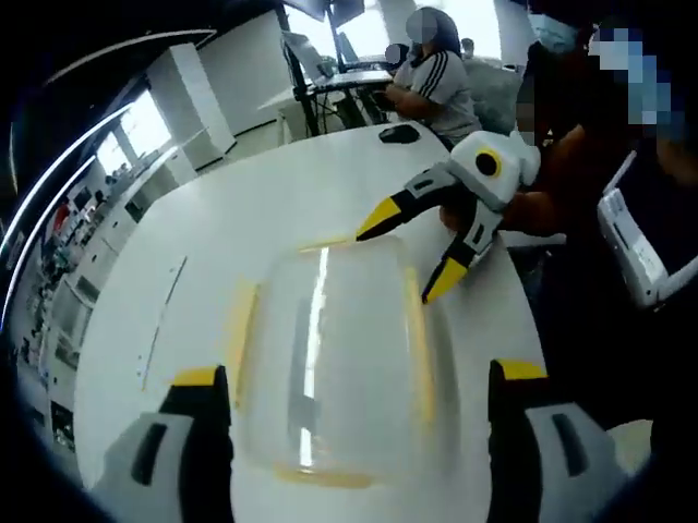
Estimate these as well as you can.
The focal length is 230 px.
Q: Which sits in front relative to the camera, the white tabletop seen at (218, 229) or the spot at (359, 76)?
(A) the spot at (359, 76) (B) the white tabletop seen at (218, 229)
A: (B) the white tabletop seen at (218, 229)
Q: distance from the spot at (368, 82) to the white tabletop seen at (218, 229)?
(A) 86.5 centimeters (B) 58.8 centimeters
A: (B) 58.8 centimeters
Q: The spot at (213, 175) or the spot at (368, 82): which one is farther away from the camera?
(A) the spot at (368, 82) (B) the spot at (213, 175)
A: (B) the spot at (213, 175)
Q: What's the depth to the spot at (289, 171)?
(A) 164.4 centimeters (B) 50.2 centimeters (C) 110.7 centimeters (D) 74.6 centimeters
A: (B) 50.2 centimeters
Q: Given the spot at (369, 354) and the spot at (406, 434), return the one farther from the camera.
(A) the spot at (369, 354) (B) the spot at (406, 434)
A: (A) the spot at (369, 354)
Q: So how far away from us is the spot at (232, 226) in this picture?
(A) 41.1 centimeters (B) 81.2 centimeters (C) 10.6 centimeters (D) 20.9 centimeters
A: (A) 41.1 centimeters
